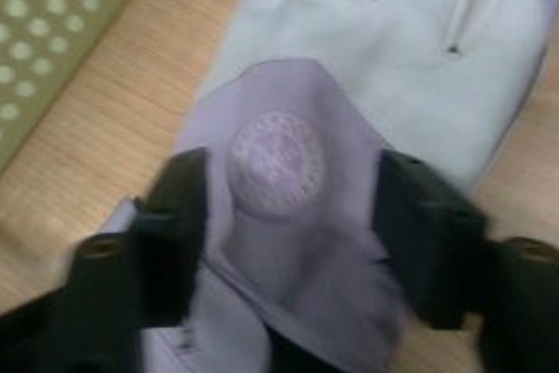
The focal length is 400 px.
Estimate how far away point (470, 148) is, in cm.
10.7
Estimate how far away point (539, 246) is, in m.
0.068
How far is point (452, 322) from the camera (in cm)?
7.4
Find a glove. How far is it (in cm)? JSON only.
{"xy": [383, 50], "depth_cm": 11.8}
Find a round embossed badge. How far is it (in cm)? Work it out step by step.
Location: (275, 157)
Opposite edges: (275, 113), (275, 215)
Span in the image = 215 - 113 = 102 px
Physical span ≈ 2.8 cm
Distance = focal length × physical span / span in the image = 400 × 2.8 / 102 = 11.0 cm
